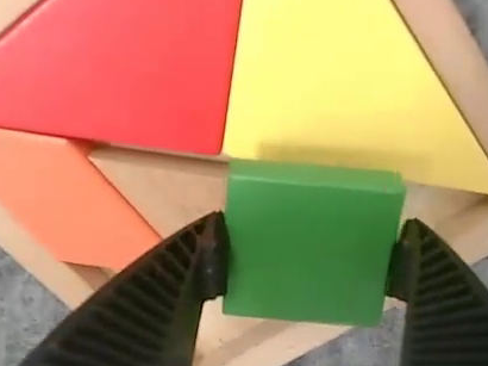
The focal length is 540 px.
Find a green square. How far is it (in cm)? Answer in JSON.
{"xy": [312, 228], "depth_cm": 11.7}
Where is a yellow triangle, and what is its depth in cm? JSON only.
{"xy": [336, 87], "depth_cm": 12.8}
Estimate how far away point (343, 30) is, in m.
0.12
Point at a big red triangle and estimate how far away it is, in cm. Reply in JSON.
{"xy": [122, 59], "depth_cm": 12.5}
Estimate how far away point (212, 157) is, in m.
0.14
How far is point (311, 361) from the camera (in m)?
0.17
